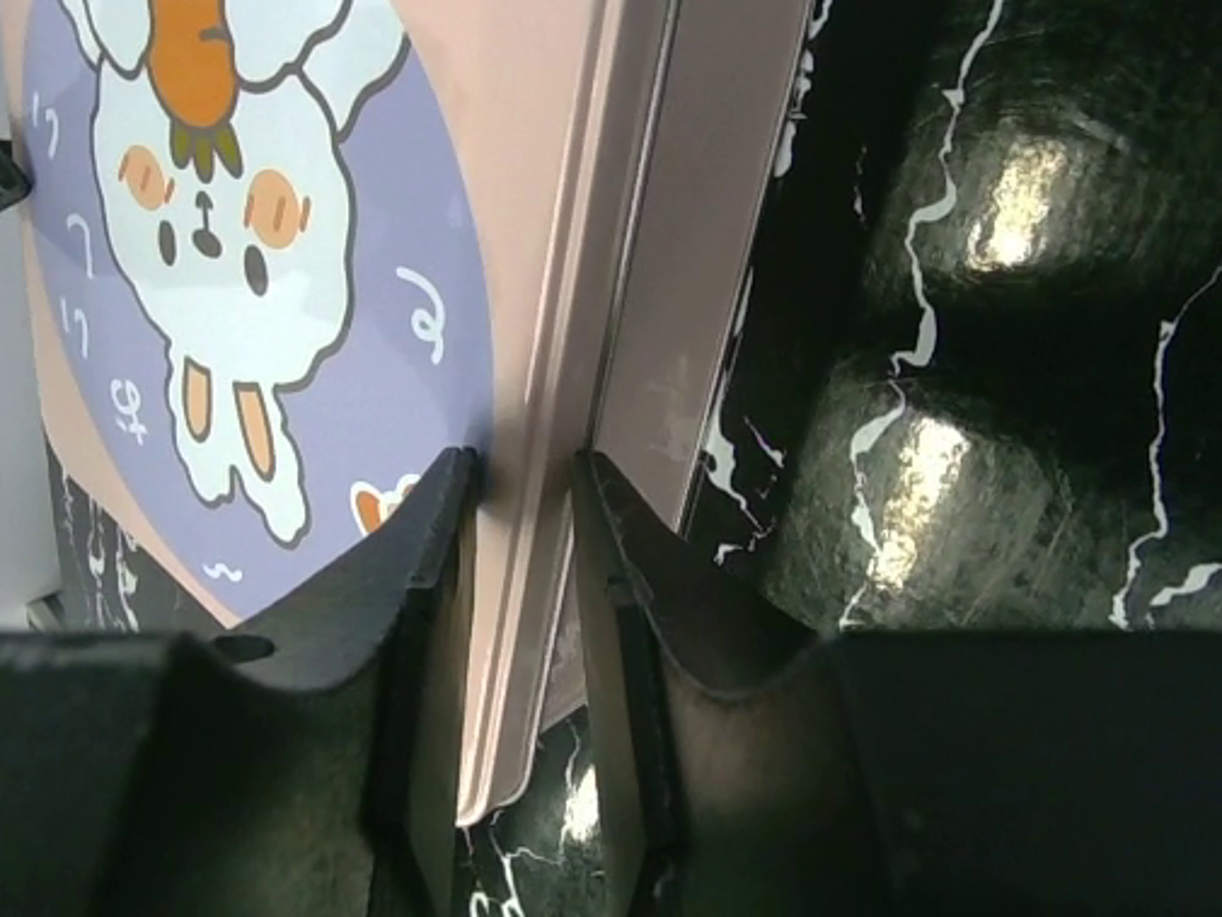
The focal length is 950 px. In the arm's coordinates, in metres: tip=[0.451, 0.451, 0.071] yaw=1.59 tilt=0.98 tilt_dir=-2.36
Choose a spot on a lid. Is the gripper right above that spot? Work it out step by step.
Lid: at (335, 22)
Spot straight below the gripper: (523, 472)
Gap right in the picture ≈ -0.028 m
Gap up in the picture ≈ 0.069 m
Picture right, in the arm's axes = (cos(yaw), sin(yaw)) = (cos(1.59), sin(1.59)) = (-0.019, 1.000)
Picture up, in the arm's axes = (-sin(yaw), cos(yaw)) = (-1.000, -0.019)
Move = gap right × picture right + gap up × picture up = -0.028 × (-0.019, 1.000) + 0.069 × (-1.000, -0.019) = (-0.068, -0.029) m
Target = tip + move = (0.451, 0.451) + (-0.068, -0.029) = (0.383, 0.422) m
Distance to move = √((-0.068)² + (-0.029)²) = 0.074 m
Lined up (within 0.02 m)? 0.074 ≥ 0.02, so no
